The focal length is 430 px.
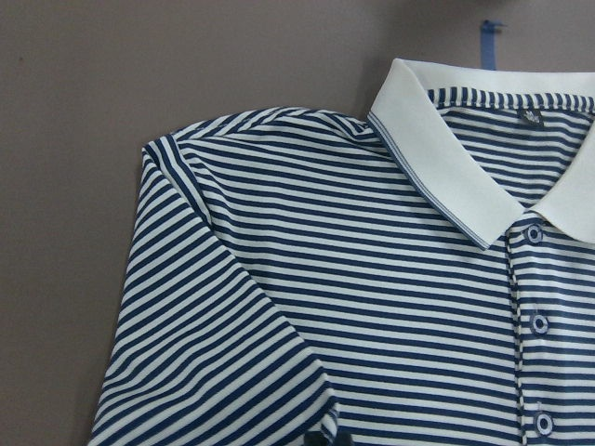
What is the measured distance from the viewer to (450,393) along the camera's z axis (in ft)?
0.724

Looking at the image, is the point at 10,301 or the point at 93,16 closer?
the point at 10,301

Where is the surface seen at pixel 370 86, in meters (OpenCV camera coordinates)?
(0.044, -0.085, 0.265)

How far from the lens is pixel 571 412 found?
8.91 inches

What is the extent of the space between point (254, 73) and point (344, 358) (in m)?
0.168

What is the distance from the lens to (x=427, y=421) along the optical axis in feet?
0.706

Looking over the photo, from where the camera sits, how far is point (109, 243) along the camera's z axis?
21.8 cm

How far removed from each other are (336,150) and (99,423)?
0.179 m

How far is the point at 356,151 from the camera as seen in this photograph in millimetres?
247

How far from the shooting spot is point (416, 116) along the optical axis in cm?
24.6

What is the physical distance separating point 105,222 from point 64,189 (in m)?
0.028

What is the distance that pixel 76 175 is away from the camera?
224mm

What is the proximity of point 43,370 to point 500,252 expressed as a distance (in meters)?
0.243

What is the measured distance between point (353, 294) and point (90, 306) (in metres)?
0.131

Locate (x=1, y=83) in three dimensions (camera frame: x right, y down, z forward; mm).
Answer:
(-159, -76, 230)

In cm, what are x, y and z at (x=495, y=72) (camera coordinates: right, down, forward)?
(12.6, -9.8, 27.6)

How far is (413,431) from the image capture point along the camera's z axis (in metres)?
0.213

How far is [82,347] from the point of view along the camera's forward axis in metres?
0.204

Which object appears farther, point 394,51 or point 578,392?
point 394,51

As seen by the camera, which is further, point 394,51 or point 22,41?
point 394,51

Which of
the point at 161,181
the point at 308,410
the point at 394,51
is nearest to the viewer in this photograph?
the point at 308,410

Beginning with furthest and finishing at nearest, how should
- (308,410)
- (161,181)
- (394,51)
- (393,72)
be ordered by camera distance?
(394,51)
(393,72)
(161,181)
(308,410)

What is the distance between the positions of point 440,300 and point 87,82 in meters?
0.226
